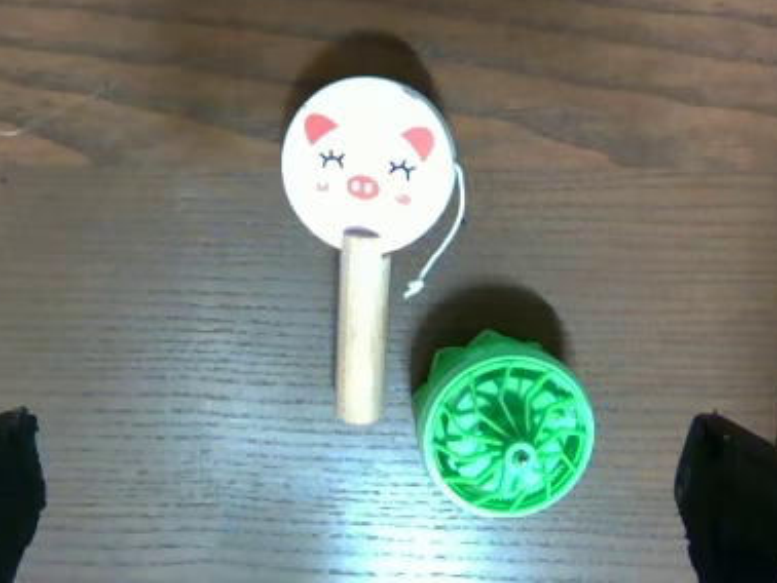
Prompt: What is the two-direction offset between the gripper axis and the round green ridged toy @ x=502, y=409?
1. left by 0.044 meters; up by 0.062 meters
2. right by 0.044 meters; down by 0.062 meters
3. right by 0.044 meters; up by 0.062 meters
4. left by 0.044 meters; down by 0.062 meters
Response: 2

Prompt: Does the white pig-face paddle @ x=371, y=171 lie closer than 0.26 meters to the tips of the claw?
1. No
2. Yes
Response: 2

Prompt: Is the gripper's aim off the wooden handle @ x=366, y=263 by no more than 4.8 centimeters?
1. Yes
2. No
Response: 1

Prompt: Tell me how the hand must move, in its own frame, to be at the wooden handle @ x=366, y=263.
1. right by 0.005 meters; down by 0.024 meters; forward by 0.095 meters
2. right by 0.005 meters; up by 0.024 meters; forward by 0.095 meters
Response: 1

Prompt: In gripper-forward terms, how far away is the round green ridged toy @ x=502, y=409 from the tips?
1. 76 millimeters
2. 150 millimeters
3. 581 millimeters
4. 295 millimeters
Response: 1

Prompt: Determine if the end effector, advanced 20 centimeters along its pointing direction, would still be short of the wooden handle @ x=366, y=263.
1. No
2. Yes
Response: 1

